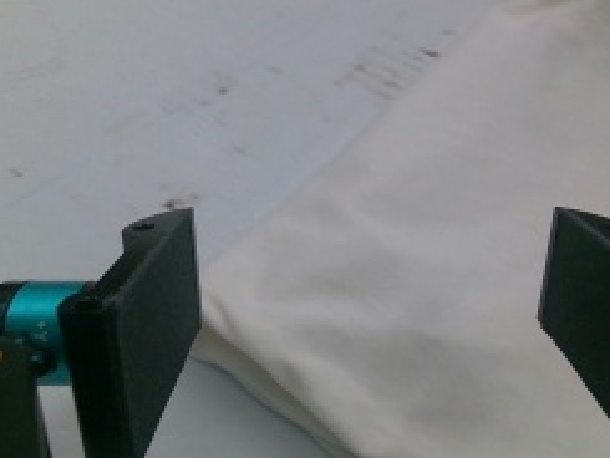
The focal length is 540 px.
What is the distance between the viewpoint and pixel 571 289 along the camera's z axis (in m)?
0.097

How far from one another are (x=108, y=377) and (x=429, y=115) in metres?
0.222

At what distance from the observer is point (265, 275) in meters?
0.184

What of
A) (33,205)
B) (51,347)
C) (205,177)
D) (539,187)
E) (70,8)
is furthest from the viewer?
(70,8)

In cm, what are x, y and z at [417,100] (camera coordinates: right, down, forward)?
(5.7, -6.4, 27.1)

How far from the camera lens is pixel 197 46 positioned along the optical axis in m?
0.276

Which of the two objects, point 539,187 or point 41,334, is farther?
point 539,187

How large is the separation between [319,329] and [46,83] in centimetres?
16.4

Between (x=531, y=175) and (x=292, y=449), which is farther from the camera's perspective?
(x=531, y=175)

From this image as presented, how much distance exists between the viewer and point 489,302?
18.9 centimetres

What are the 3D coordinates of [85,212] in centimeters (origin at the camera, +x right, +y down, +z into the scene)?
(-7.7, -0.6, 19.2)

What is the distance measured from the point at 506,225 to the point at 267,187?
3.85 inches

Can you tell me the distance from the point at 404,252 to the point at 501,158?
0.083 meters

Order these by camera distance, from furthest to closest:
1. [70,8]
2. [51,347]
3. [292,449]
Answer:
[70,8] > [292,449] > [51,347]

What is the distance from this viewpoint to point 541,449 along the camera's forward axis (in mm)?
154

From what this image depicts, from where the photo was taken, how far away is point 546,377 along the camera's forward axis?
0.560 feet

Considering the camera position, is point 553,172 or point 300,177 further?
point 553,172

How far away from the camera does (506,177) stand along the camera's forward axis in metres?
0.238

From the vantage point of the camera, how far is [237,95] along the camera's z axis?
0.252 metres

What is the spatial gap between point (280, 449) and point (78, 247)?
0.094 metres

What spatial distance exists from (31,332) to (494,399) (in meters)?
0.135

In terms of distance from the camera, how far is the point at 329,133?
243 mm

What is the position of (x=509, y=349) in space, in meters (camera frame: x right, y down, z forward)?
(0.068, 0.040, 0.176)
